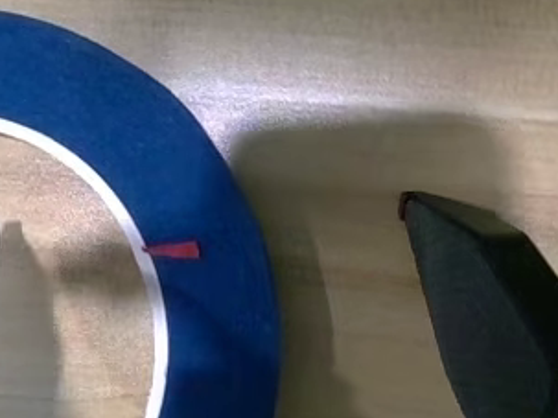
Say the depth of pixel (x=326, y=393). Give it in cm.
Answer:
16.0 centimetres.
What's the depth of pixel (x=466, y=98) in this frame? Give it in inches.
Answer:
6.5 inches.
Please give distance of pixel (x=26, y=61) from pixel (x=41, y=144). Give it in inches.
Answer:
0.7 inches.
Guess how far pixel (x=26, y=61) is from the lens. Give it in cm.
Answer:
14.8 centimetres.
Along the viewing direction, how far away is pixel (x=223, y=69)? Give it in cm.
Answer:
16.1 centimetres.
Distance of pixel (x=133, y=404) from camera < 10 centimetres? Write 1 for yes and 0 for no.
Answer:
0
